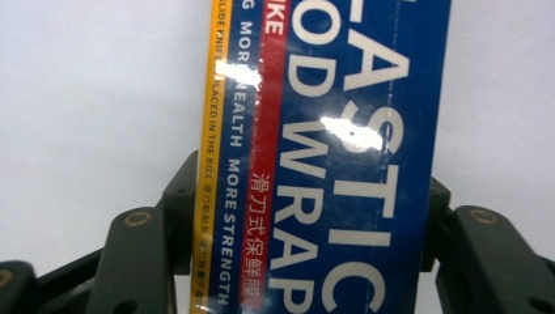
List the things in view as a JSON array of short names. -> ["plastic food wrap box", "left gripper jaw", "right gripper jaw", "white surface"]
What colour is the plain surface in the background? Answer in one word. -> White
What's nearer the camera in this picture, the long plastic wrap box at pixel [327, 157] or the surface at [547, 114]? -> The long plastic wrap box at pixel [327, 157].
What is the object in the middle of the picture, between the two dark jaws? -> It is a box of plastic food wrap.
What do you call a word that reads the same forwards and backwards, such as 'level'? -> A palindrome
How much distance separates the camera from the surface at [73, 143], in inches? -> 4.8 inches.
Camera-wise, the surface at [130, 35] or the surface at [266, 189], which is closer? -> The surface at [266, 189].
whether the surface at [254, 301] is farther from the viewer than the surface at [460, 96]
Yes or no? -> No.
